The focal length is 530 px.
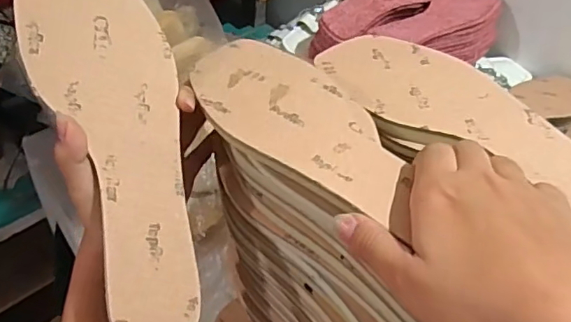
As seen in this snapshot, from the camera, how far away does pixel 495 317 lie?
203 millimetres

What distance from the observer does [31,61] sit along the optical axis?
299 mm

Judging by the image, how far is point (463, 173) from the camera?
10.05 inches

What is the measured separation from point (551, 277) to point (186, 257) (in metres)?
0.19

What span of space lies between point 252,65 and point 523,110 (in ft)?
0.58

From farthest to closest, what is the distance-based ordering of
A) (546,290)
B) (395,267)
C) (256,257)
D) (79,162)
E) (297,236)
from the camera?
(256,257) > (297,236) > (79,162) > (395,267) > (546,290)

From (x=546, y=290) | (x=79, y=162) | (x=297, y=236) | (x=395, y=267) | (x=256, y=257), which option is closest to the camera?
(x=546, y=290)

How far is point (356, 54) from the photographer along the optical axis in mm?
395

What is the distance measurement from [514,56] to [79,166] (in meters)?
0.78

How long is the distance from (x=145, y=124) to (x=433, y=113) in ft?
0.60

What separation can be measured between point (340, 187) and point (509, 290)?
9.9cm

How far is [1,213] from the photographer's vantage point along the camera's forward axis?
0.93m

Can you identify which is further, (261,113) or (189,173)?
(189,173)

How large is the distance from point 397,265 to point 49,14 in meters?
0.24

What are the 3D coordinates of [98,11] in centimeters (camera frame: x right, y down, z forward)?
(-11.8, -9.4, 32.4)

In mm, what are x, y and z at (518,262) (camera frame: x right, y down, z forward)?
(87, 38, 208)

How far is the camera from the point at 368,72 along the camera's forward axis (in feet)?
1.25

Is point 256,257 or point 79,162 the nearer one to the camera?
point 79,162

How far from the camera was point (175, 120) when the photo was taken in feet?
1.06

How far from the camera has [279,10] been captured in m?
1.28

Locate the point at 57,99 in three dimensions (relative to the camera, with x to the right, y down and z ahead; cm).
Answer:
(-13.0, -3.5, 29.7)

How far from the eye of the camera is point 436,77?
1.224 feet

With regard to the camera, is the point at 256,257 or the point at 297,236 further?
the point at 256,257
